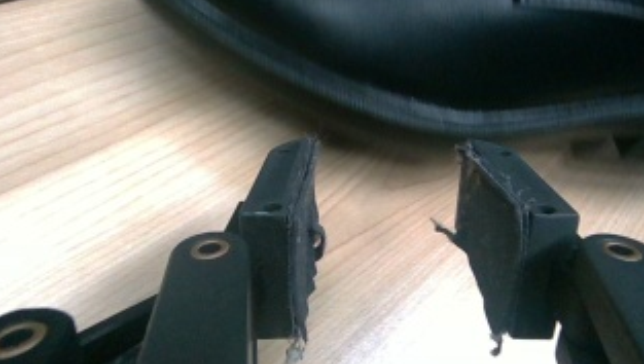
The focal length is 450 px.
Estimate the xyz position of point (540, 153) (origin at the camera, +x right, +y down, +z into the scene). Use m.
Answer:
(0.108, -0.014, 0.215)

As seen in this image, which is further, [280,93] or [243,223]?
[280,93]

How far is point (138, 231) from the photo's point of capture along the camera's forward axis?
5.96 inches

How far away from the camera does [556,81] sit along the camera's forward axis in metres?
0.151

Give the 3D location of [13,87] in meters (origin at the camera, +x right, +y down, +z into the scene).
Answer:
(-0.112, -0.035, 0.167)

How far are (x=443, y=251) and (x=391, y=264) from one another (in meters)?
0.023

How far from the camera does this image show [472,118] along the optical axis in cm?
15.6

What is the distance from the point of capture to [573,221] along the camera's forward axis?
7.3 cm

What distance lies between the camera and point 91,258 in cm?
14.4

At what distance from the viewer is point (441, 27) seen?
143 millimetres

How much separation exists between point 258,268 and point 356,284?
89mm

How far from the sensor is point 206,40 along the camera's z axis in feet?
0.490

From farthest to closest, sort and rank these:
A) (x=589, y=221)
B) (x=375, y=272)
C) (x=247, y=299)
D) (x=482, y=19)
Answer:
(x=589, y=221), (x=375, y=272), (x=482, y=19), (x=247, y=299)

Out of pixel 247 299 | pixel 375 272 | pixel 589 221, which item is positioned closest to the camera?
pixel 247 299

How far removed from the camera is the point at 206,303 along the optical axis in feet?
0.203

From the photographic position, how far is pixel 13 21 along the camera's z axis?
0.181 metres

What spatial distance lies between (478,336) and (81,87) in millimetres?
175

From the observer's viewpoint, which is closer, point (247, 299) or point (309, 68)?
point (247, 299)

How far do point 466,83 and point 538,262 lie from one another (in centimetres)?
9.0

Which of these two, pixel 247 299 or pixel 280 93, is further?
pixel 280 93

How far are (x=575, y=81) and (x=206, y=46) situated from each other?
12.9 cm

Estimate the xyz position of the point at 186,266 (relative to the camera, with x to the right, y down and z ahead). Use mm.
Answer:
(-20, 13, 69)

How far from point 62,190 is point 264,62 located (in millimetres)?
79
